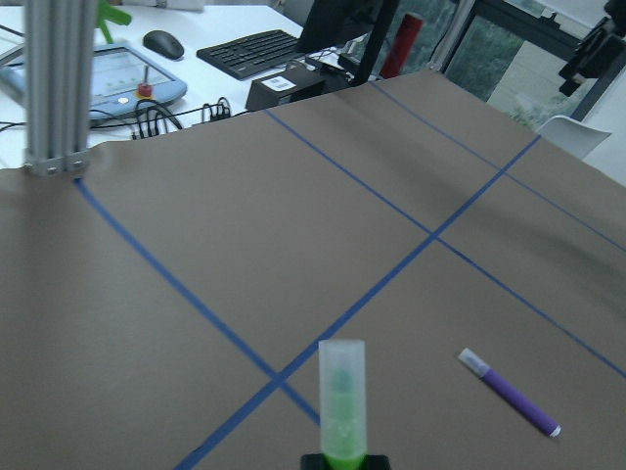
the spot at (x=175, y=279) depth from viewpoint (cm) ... 50
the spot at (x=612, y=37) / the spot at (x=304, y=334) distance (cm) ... 61
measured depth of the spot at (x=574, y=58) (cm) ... 73
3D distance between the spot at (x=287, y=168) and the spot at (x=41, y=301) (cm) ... 42
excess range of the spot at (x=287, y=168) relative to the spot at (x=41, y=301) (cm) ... 31
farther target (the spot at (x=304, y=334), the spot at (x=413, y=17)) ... spot at (x=413, y=17)
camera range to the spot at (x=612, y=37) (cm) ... 65
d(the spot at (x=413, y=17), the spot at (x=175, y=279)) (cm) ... 118
